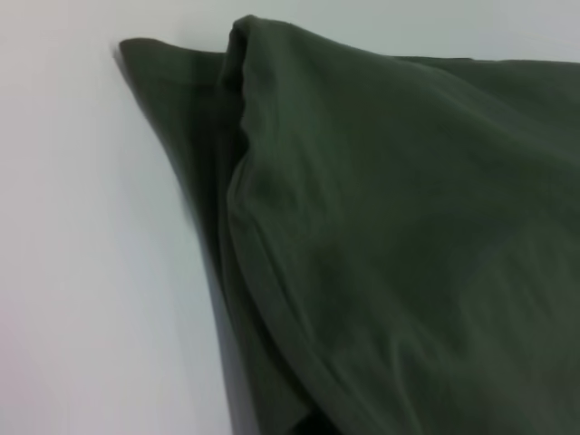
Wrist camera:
1. i need the depth for pixel (240,335)
Use a full sentence.
From the look of it, pixel (240,335) is 0.201 metres from the camera.
2. Compared with pixel (500,324), is pixel (203,347) farther from the camera?
No
3. Say the depth of pixel (242,174). Use a full sentence.
Measured from the camera, pixel (242,174) is 0.222 metres away.
